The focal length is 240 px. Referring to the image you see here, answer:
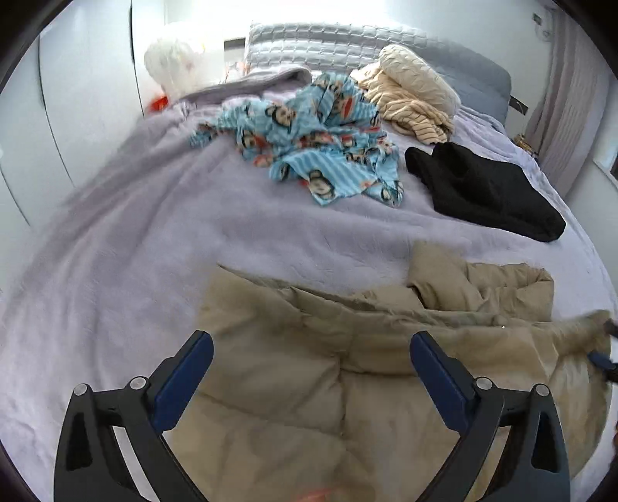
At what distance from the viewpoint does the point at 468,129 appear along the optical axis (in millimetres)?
798

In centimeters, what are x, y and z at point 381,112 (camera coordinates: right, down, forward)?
(24.7, -53.2, 69.7)

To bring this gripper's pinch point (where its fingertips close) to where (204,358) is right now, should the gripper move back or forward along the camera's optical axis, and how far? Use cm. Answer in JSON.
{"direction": "back", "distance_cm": 3.9}

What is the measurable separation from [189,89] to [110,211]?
1492mm

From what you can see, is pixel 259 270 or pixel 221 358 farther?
pixel 259 270

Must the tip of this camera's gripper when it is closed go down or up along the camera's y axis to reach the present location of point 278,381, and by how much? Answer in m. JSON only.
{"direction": "down", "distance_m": 0.058}

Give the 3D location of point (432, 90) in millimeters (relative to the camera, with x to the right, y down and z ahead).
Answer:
(408, -579, 569)

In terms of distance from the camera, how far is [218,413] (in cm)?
15.4

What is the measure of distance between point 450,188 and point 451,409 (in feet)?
1.51

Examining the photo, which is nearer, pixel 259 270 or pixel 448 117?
pixel 259 270

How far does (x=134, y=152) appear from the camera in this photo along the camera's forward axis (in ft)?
1.44

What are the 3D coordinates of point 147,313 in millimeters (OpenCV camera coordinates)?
(-197, 62, 233)

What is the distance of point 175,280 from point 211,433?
19.5 cm

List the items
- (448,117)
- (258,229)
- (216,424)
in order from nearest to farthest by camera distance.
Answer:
(216,424) < (258,229) < (448,117)

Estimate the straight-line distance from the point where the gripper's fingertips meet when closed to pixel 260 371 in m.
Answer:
0.08

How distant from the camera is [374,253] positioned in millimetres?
310

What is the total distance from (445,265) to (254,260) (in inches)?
9.05

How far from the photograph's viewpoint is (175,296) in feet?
0.83

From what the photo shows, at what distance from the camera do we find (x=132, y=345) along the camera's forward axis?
20.3 centimetres

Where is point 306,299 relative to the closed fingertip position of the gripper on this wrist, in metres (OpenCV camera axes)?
(-0.004, -0.003, 0.074)

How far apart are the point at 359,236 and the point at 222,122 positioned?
1.556 ft

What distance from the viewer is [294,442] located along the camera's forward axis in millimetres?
145

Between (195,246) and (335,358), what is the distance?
0.24 m

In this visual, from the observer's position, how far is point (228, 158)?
45.8cm

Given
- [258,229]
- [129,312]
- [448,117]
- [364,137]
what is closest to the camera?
[129,312]

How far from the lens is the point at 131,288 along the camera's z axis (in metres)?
0.25
